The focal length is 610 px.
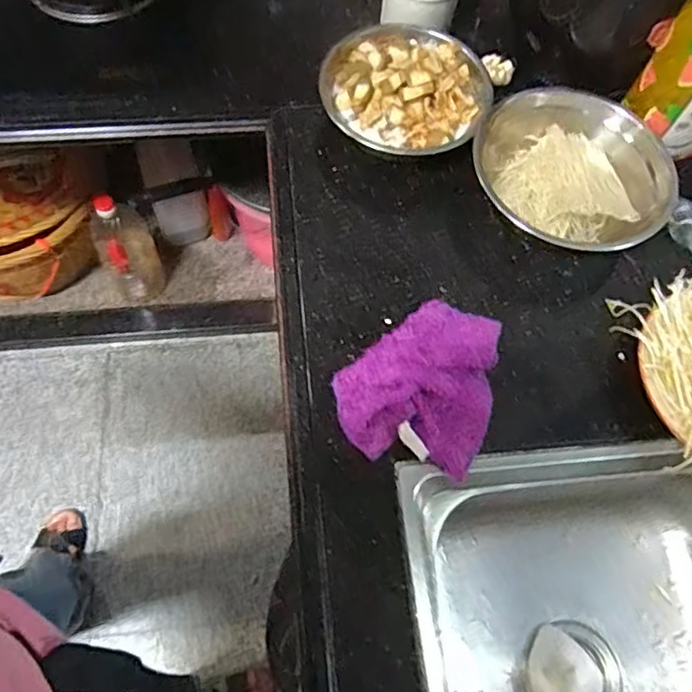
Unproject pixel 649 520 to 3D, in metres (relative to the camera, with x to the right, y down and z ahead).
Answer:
(0.381, 0.216, 0.802)

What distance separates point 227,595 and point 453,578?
0.634 metres

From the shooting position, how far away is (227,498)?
1.307 meters

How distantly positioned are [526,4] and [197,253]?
3.015 feet

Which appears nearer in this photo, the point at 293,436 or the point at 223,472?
the point at 293,436

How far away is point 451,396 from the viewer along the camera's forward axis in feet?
2.068

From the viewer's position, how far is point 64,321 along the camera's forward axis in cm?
138.1

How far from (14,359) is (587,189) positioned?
1.260 metres

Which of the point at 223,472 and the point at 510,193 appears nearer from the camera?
the point at 510,193

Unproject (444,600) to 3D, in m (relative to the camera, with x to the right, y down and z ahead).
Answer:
(0.118, 0.305, 0.773)

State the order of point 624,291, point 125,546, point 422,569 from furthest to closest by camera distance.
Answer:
point 125,546, point 624,291, point 422,569

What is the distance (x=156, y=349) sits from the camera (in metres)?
1.406

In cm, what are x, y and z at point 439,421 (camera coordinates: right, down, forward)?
(9.4, 7.4, 62.7)

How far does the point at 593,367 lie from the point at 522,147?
0.293 meters

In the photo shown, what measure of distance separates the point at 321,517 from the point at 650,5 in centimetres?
68.2

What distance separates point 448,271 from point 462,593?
15.52 inches

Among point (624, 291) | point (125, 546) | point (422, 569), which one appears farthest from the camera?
point (125, 546)

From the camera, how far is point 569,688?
0.750 meters

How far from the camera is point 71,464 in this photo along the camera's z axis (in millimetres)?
1315

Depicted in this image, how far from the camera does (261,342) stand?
1.440 meters

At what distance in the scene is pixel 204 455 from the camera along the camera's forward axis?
52.32 inches

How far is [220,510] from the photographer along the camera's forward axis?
4.265ft

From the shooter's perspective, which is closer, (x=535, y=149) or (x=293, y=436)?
(x=293, y=436)
